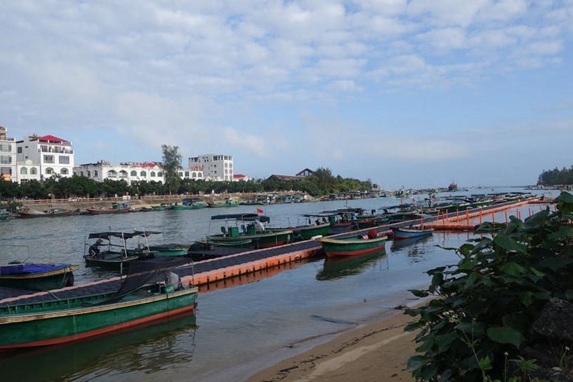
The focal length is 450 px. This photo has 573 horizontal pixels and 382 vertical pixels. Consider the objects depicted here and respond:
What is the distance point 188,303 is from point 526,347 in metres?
12.2

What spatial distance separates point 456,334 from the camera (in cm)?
413

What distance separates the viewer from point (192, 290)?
14.9 meters

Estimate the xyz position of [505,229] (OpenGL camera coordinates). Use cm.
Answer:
(234, -42, -485)

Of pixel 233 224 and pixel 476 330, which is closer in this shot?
pixel 476 330

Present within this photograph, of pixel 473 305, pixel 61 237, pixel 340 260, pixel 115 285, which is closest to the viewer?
pixel 473 305

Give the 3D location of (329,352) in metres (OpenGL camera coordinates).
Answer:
(0.98, -3.70, -10.36)

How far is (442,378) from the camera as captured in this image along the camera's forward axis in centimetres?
391

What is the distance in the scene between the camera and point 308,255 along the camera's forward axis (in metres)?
27.2

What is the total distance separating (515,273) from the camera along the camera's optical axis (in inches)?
155

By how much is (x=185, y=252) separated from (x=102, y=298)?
12.2 metres

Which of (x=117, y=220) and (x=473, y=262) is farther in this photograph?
(x=117, y=220)

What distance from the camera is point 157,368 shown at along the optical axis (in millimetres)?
10531

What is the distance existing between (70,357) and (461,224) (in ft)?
126

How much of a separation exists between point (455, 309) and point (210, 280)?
16.6 metres

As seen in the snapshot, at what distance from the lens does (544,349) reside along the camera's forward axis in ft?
13.0

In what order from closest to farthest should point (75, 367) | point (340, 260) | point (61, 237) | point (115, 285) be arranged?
1. point (75, 367)
2. point (115, 285)
3. point (340, 260)
4. point (61, 237)

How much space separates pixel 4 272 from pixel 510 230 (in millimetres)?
21318

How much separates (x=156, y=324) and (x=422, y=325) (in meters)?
11.0

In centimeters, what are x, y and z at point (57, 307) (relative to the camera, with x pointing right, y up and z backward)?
(-661, -336, -1294)

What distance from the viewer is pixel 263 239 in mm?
30831

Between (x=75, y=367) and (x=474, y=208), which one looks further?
(x=474, y=208)

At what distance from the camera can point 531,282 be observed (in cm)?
428
